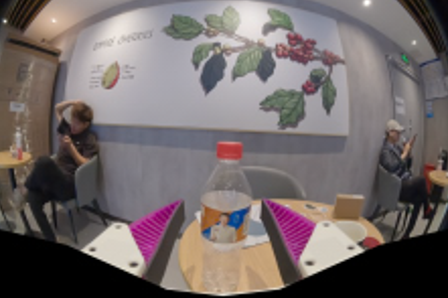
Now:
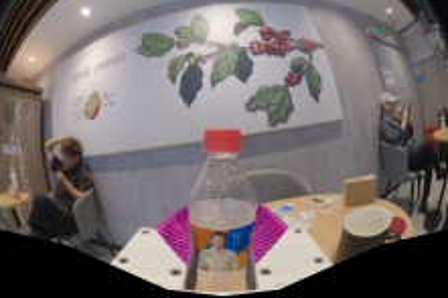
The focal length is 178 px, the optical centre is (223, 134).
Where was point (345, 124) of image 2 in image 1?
[349, 141]
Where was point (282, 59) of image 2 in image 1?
[304, 67]
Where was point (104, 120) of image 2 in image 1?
[120, 92]
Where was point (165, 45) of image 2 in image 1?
[193, 30]
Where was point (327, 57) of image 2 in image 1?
[346, 74]
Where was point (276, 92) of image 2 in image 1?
[292, 97]
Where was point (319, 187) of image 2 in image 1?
[313, 195]
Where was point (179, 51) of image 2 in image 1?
[206, 39]
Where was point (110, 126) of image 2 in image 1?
[126, 99]
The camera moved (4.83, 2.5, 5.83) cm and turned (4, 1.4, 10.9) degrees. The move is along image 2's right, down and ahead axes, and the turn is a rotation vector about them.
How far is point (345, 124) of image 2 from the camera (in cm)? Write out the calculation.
Match in image 1: (349, 141)
Lens distortion: too large to triangulate
Depth by eye ≈ 133.4 cm
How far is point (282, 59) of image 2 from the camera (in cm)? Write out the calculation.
Match in image 1: (304, 67)
Lens distortion: too large to triangulate
Depth by eye ≈ 130.1 cm
